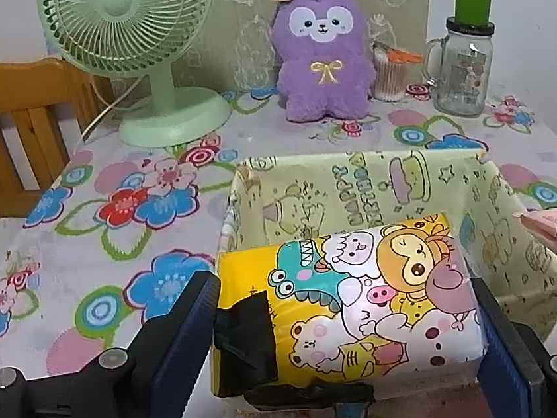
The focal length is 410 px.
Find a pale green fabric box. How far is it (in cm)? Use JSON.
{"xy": [398, 176], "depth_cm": 31.2}
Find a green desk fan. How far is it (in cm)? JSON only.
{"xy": [131, 8], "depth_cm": 37.3}
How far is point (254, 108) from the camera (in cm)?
60.7
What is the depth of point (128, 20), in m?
0.381
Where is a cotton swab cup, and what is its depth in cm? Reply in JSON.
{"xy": [391, 75], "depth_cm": 60.5}
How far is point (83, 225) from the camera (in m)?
0.377
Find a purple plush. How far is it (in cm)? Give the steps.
Position in the image: (323, 47)
Endpoints: (277, 56), (371, 43)
Apparent size = sqrt((371 - 277)^2 + (56 - 43)^2) = 95 px
Actual size ≈ 13.7 cm
Depth = focal length * actual size / apparent size = 410 * 13.7 / 95 = 59.1 cm
